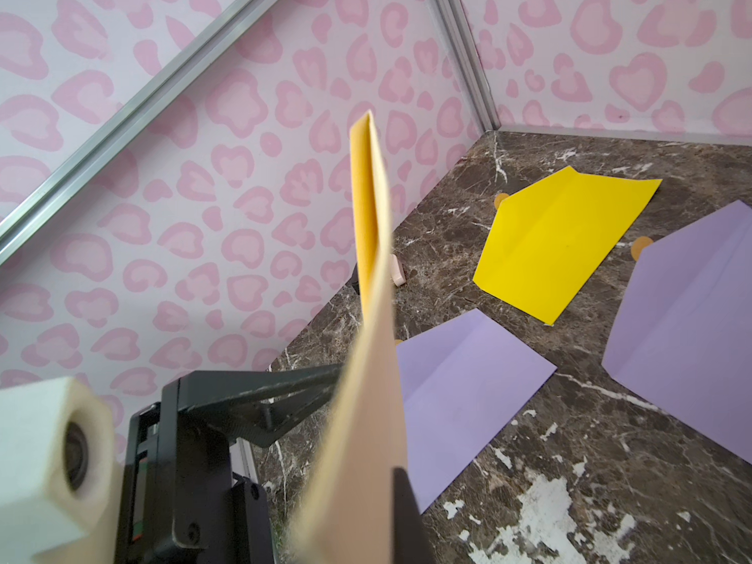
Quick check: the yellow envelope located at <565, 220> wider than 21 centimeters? no
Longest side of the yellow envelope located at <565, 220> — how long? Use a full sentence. Lengthwise, the yellow envelope located at <565, 220> comes in at around 21.4 centimeters.
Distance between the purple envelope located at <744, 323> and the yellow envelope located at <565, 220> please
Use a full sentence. As the crow flies, the purple envelope located at <744, 323> to the yellow envelope located at <565, 220> is 21.2 centimeters.
